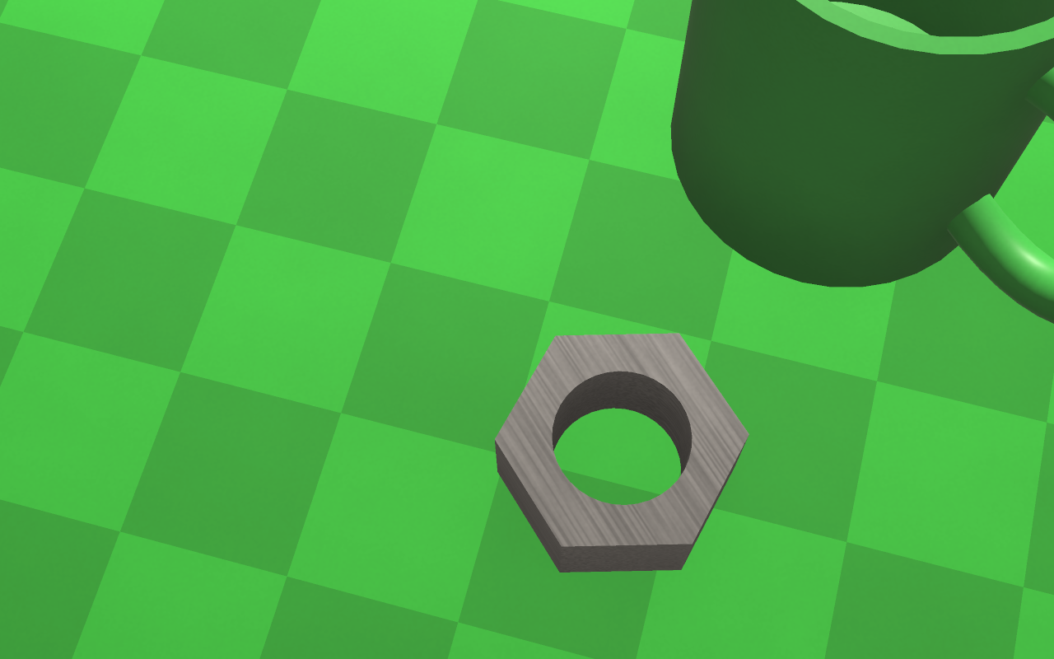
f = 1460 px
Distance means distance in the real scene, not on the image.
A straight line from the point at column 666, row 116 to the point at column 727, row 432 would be 3 in long.
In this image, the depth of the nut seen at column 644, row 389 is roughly 10 in.
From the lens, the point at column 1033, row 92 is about 9 in away.
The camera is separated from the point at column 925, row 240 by 11 in.
